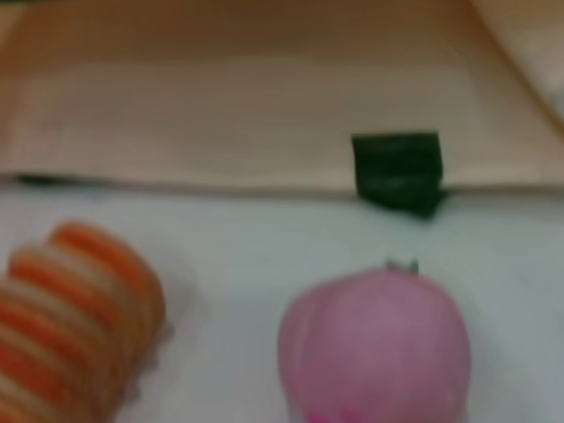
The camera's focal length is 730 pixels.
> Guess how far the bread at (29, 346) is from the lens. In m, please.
The estimated depth of the bread at (29, 346) from the camera is 0.221 m.
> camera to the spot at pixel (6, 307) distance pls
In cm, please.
The range from the camera to the spot at pixel (6, 307) is 22.9 cm.
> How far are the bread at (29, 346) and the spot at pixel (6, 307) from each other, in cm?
From the bread at (29, 346) to the spot at pixel (6, 307) it is 1.7 cm.
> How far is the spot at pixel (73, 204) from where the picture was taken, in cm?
Seen from the camera, the spot at pixel (73, 204) lies at a depth of 30.6 cm.
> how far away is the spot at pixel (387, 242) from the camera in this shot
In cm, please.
Seen from the camera, the spot at pixel (387, 242) lies at a depth of 29.3 cm.
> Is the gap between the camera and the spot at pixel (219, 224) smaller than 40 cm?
yes
